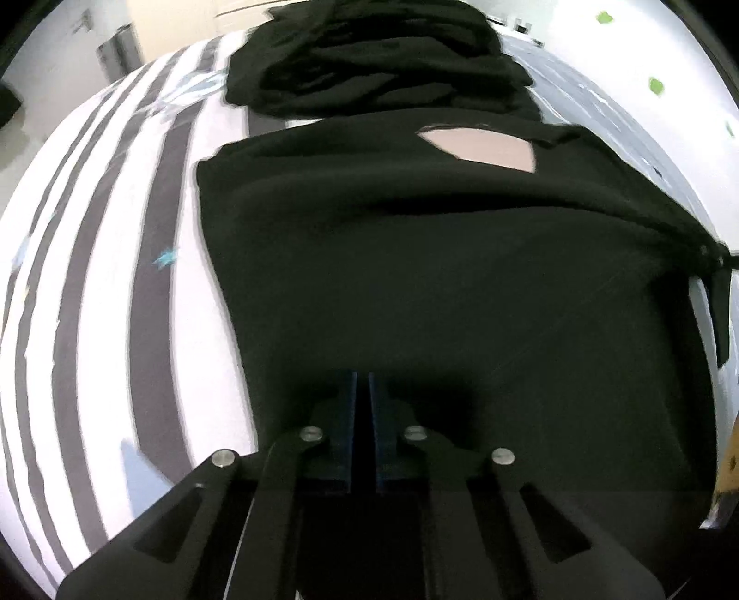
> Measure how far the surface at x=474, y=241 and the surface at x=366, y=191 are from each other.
About 79 millimetres.
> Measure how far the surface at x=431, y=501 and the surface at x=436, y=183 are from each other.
About 187 millimetres.
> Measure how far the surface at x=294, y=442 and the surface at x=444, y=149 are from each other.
About 259 millimetres.
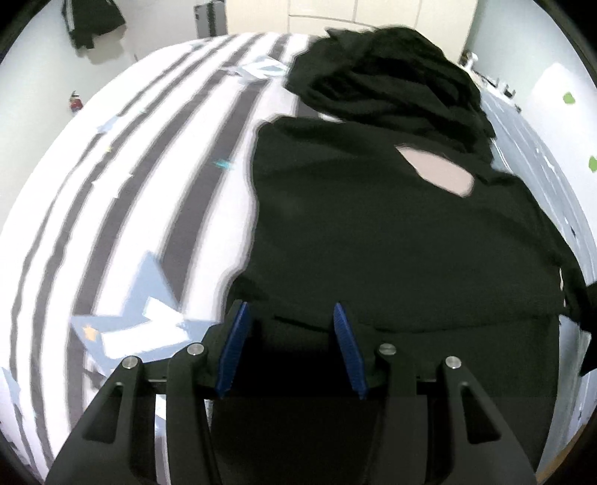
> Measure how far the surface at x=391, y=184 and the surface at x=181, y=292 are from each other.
About 216 millimetres.
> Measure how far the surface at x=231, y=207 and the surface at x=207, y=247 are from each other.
About 47 millimetres.
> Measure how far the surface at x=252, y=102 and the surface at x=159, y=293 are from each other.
About 307 millimetres.
